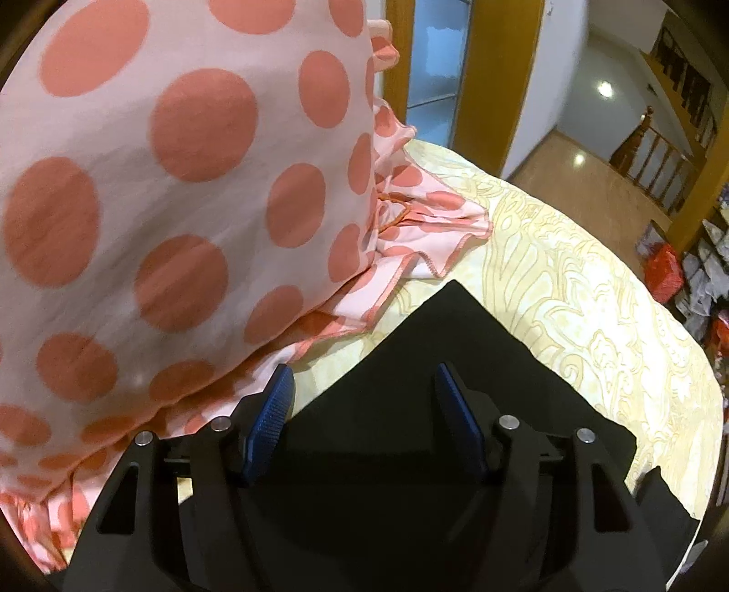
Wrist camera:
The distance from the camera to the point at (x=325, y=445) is 10.0 cm.
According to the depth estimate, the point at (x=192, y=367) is 8.1 cm from the camera.
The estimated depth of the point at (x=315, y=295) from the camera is 11.3 cm.
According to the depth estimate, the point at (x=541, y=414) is 10.7 cm from the camera.
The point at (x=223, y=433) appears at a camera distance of 6.4 cm.
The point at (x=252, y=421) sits 7.3 cm from the camera.
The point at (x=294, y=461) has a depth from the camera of 9.5 cm.
